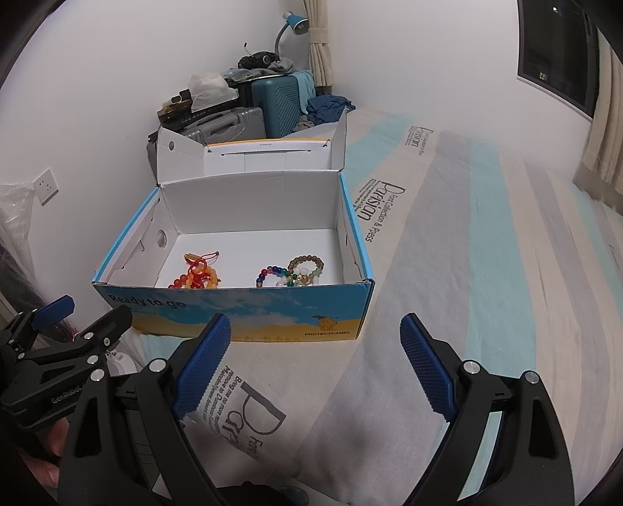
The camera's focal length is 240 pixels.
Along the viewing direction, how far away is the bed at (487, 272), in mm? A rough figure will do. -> 369mm
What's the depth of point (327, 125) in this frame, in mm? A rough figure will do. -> 1003mm
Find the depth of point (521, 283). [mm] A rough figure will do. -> 342mm
